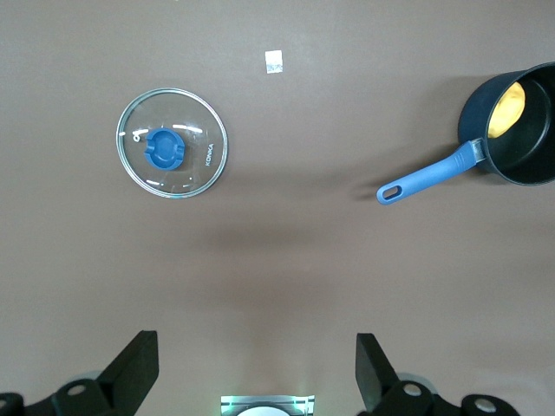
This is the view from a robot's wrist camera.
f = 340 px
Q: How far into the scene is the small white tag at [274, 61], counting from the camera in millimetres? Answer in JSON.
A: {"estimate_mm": 504}
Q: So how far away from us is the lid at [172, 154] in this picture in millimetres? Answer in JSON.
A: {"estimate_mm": 493}
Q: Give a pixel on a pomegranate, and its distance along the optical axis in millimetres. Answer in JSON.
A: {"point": null, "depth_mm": null}
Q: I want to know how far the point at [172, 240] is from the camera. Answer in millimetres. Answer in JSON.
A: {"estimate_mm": 579}
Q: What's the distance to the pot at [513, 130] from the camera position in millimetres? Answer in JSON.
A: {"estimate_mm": 541}
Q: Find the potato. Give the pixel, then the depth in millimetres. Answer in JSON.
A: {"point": [507, 113], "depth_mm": 500}
